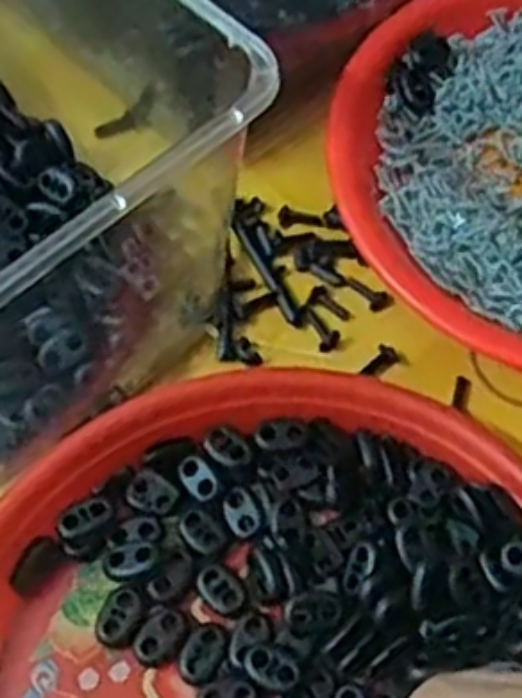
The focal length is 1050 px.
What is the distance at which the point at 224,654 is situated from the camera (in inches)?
14.63

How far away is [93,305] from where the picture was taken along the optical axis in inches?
16.70

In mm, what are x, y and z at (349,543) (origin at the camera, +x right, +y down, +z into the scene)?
(33, 71, 386)

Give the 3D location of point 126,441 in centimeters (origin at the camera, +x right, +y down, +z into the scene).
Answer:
(-5.0, 3.4, 40.4)

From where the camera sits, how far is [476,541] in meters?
0.378

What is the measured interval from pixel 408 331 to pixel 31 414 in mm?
154

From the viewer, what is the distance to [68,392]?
0.414 m

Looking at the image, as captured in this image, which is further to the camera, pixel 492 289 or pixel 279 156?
pixel 279 156

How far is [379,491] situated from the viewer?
0.392 meters

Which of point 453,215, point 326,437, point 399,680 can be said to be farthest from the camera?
point 453,215

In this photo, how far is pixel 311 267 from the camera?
0.456 m

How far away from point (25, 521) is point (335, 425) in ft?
0.384

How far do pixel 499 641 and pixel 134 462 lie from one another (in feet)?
0.485

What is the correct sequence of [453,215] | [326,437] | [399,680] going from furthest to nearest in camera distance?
[453,215], [326,437], [399,680]

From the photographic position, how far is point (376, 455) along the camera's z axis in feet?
1.299

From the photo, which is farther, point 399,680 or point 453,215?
point 453,215

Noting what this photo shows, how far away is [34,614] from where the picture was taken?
1.281ft

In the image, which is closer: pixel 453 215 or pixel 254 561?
pixel 254 561

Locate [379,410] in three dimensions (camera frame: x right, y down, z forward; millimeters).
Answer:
(45, 23, 399)

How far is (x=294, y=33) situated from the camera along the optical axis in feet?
1.613

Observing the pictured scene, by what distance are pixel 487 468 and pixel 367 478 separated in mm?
45

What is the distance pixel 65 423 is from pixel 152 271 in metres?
0.072
